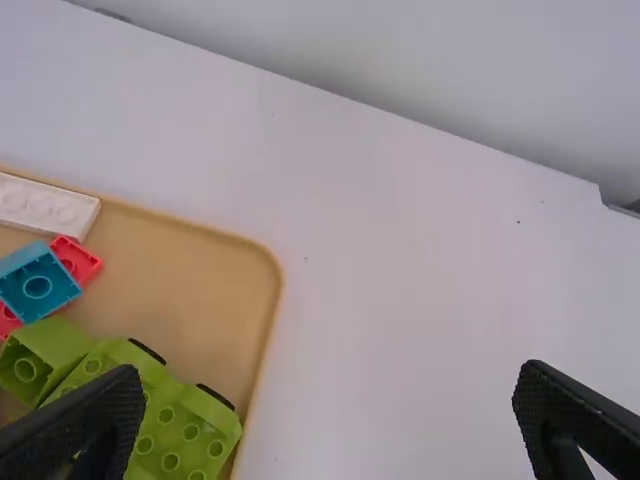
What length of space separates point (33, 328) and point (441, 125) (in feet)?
1.33

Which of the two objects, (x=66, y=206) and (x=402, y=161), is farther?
(x=402, y=161)

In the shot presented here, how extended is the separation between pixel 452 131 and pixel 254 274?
0.29 metres

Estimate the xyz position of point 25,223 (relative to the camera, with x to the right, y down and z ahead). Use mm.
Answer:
(-192, -13, 245)

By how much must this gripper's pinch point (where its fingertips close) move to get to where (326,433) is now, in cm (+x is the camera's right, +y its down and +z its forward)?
(-0.2, 8.6, 15.2)

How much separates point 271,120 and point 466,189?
0.649 ft

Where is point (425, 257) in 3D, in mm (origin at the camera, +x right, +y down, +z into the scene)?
(82, 12, 330)

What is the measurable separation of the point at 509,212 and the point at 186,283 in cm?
30.2

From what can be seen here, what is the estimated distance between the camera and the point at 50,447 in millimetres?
64

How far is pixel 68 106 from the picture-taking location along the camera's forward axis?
1.026 feet

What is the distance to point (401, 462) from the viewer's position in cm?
25.0

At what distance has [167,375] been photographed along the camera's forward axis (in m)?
0.22

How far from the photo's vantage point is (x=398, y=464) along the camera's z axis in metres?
0.25

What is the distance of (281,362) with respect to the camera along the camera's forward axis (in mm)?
261

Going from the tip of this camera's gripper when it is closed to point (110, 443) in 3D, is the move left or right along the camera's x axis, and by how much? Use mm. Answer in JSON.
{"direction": "left", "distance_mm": 47}

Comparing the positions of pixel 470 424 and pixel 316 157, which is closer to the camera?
pixel 470 424

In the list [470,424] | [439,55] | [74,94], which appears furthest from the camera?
[439,55]

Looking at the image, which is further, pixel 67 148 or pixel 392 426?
pixel 67 148

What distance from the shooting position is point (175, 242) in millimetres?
277

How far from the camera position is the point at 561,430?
0.256 feet

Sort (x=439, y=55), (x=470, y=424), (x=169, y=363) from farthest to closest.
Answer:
1. (x=439, y=55)
2. (x=470, y=424)
3. (x=169, y=363)

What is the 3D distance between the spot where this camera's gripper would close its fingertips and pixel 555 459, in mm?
50

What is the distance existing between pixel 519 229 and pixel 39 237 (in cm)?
39.0

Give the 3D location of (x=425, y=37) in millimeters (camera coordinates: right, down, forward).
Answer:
(90, -192, 360)

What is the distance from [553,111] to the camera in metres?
0.40

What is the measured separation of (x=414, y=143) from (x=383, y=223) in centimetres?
10.8

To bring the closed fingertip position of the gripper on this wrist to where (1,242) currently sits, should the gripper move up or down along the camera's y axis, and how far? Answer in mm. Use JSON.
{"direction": "up", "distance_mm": 35}
